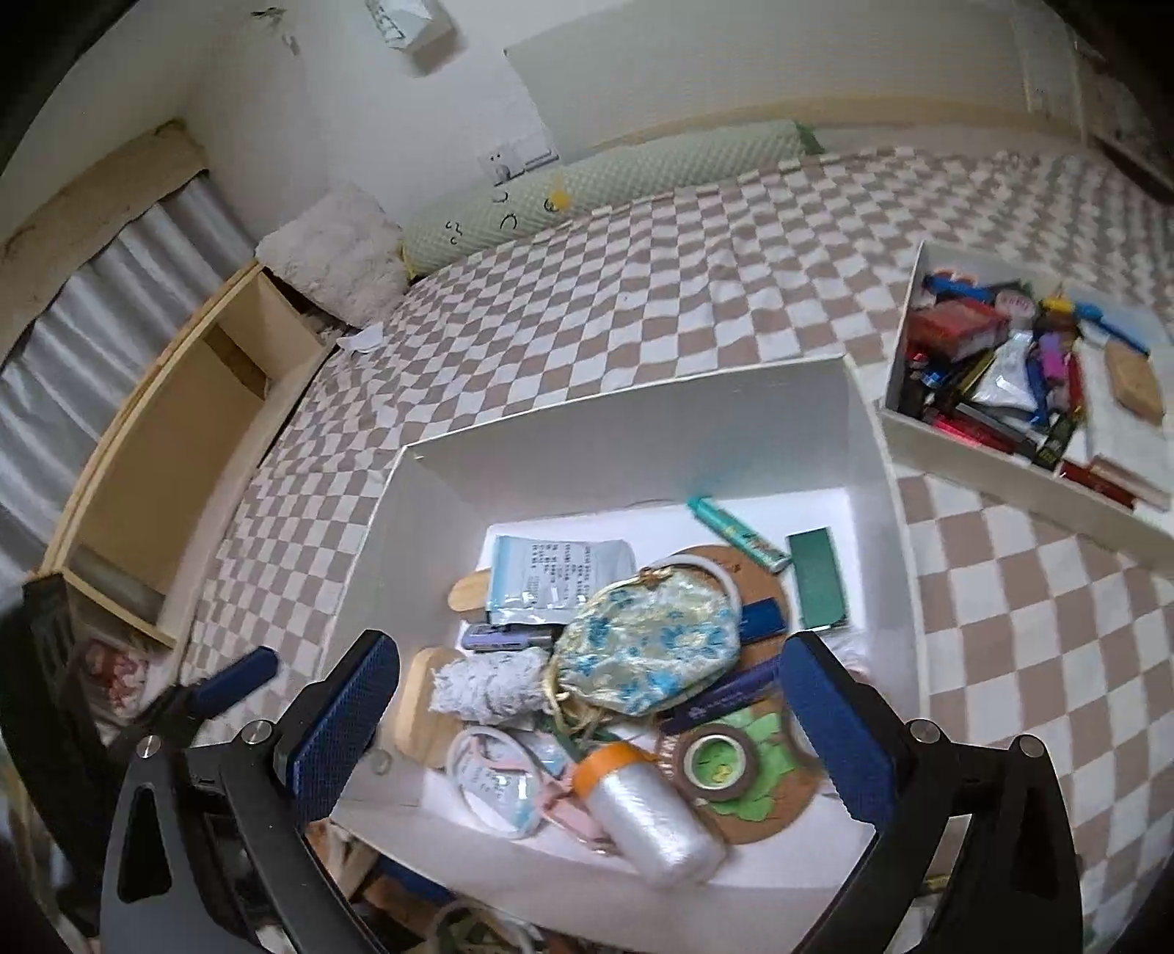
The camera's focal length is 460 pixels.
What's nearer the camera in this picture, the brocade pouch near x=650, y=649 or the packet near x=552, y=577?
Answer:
brocade pouch
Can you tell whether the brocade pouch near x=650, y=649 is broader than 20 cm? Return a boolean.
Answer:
false
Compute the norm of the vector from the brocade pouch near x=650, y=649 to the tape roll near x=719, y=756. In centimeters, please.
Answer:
6.6
